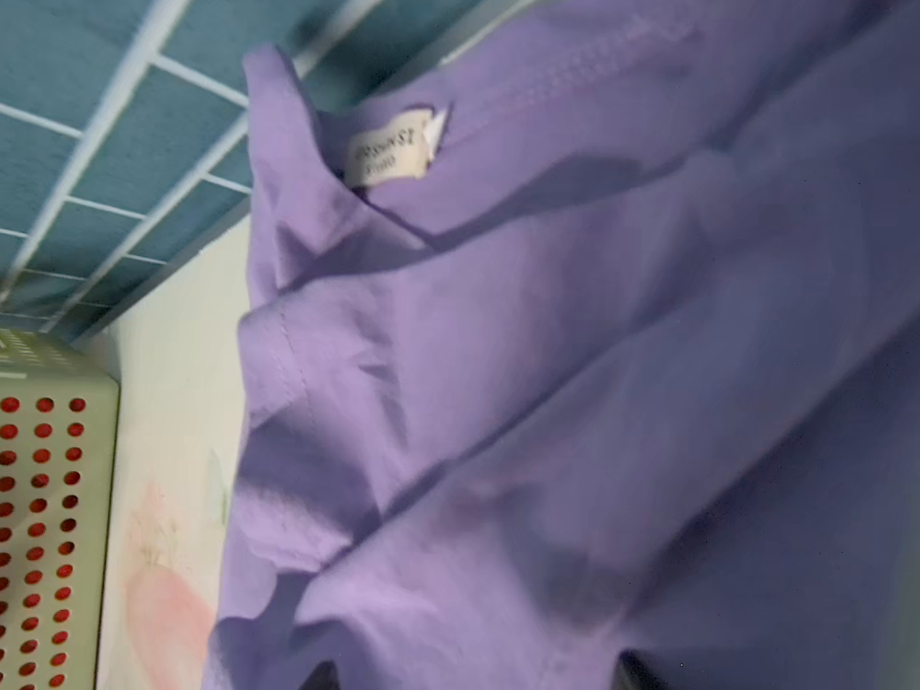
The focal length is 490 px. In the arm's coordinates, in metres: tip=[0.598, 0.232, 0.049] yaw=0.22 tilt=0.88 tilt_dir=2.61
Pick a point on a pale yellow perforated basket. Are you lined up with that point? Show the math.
Pale yellow perforated basket: pixel (23, 400)
Going straight down, the gripper lands at: (536, 643)
Offset right in the image ≈ -0.309 m
Offset up in the image ≈ 0.069 m
Image right, in the arm's axes = (cos(yaw), sin(yaw)) = (cos(0.22), sin(0.22)) = (0.976, 0.218)
Image up, in the arm's axes = (-sin(yaw), cos(yaw)) = (-0.218, 0.976)
Move = offset right · image right + offset up · image up = -0.309 · (0.976, 0.218) + 0.069 · (-0.218, 0.976) = (-0.317, 0.000) m
Goal = tip + move = (0.598, 0.232) + (-0.317, 0.000) = (0.281, 0.232) m
Distance to move = √((-0.317)² + 0.000²) = 0.317 m
Lined up (within 0.02 m)? 0.317 ≥ 0.02, so no
